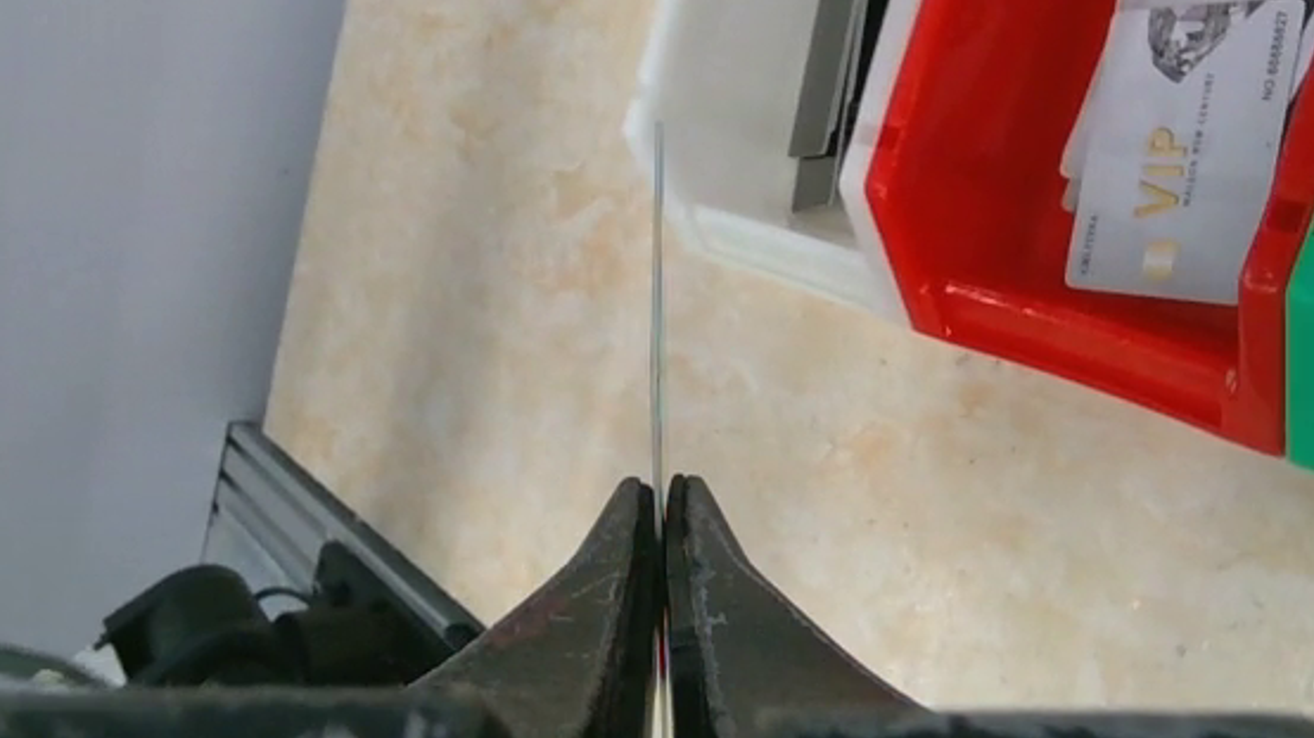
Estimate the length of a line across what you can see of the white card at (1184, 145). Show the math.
Physical size ≈ 8.4 cm
Opposite edges: (1155, 295), (1212, 4)
Apparent size = √((1212 - 1155)² + (295 - 4)²) = 297 px
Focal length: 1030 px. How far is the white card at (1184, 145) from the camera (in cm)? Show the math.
Distance = focal length · physical size / apparent size = 1030 · 8.4 / 297 = 29.1 cm
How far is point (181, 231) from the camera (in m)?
0.777
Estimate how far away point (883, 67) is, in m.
0.308
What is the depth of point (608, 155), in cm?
52.4
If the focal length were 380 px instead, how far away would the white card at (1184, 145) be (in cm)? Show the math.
Distance = focal length · physical size / apparent size = 380 · 8.4 / 297 = 10.7 cm
